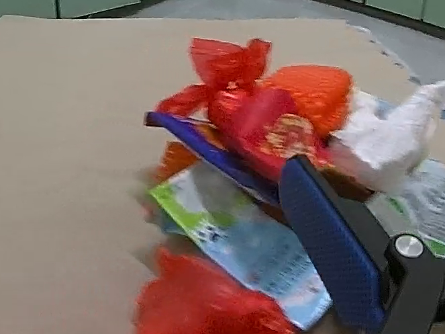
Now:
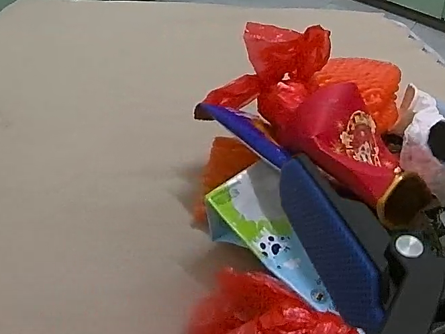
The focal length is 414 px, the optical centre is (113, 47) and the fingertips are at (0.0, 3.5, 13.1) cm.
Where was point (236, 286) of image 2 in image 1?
[175, 269]
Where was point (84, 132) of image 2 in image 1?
[54, 142]
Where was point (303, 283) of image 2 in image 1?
[239, 266]
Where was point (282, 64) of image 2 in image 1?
[224, 74]
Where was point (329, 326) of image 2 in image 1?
[252, 301]
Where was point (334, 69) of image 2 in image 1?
[281, 76]
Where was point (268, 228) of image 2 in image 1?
[207, 219]
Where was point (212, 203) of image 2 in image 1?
[156, 199]
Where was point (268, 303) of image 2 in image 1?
[202, 283]
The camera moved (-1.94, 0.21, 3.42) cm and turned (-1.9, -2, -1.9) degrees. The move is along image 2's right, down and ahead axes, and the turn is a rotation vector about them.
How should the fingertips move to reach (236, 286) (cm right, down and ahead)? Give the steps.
Match in image 1: (175, 269)
Lens distortion: too large to triangulate
Estimated depth ≈ 14.7 cm
Right of the camera ≈ 5.2 cm
Down from the camera ≈ 10.0 cm
From the fingertips = (right, down, depth) - fingertips = (5.2, 10.0, 14.7) - (0.0, 3.5, 13.1) = (5.2, 6.5, 1.6) cm
Is that point where the fingertips would close? no
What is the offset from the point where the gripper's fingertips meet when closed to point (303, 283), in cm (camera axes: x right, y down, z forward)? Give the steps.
Match in image 1: (239, 266)
Lens distortion: too large to triangulate
Estimated depth ≈ 15.2 cm
Right of the camera ≈ 8.7 cm
Down from the camera ≈ 10.8 cm
From the fingertips = (right, down, depth) - fingertips = (8.7, 10.8, 15.2) - (0.0, 3.5, 13.1) = (8.7, 7.3, 2.1) cm
Is that point where the fingertips would close? no
